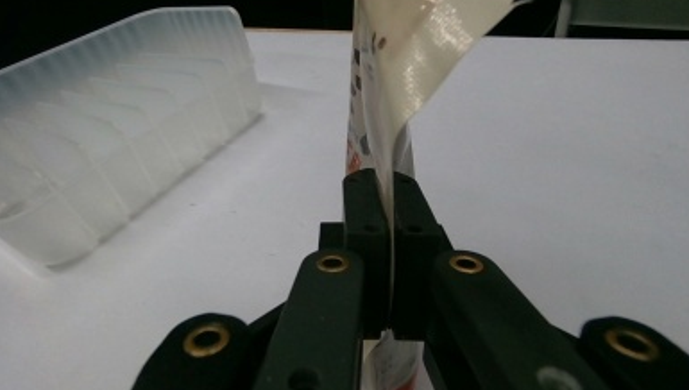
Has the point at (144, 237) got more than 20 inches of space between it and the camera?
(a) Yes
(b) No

b

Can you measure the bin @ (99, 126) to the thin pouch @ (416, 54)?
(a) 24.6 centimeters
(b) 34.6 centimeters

a

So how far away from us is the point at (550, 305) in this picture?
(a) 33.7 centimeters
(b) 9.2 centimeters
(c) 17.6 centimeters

c

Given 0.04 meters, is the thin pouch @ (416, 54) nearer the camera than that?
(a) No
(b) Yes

a

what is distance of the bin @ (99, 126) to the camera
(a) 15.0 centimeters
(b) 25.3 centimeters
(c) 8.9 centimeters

b

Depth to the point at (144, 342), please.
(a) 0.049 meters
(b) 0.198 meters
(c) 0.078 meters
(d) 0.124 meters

b

